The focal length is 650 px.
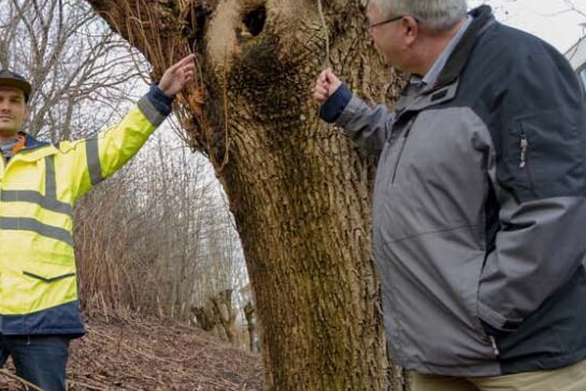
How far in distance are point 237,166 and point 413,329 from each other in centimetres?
95

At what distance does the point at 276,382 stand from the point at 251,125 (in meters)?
1.04

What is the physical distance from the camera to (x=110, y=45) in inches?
340

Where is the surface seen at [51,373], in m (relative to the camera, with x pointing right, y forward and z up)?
(-1.01, 2.54, -0.75)

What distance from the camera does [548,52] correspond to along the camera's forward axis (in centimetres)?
219

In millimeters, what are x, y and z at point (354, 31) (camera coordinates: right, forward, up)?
(210, 2707, 624)

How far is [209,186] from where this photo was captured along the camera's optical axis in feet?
58.6

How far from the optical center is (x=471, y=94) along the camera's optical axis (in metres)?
2.14

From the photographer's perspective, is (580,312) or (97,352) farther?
(97,352)

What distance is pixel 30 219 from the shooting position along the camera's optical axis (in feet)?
8.62

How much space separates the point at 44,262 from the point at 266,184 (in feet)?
3.22

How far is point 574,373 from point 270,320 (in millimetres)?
1066

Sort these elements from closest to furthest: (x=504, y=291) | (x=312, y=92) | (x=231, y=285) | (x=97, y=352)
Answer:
(x=504, y=291), (x=312, y=92), (x=97, y=352), (x=231, y=285)

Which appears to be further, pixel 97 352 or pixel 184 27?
pixel 97 352

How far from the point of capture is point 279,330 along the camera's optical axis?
2.61 meters

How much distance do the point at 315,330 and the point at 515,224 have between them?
870 mm

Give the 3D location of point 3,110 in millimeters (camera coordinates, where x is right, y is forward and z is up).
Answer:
(-1314, 2795, 398)

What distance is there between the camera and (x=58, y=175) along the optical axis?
9.17 feet

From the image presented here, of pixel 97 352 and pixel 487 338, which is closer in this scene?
pixel 487 338

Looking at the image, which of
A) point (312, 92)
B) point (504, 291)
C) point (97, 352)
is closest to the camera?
point (504, 291)

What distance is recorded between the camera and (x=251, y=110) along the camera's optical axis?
8.57 ft

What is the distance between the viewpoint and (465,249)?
2.09 metres

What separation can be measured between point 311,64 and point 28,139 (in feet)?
4.34
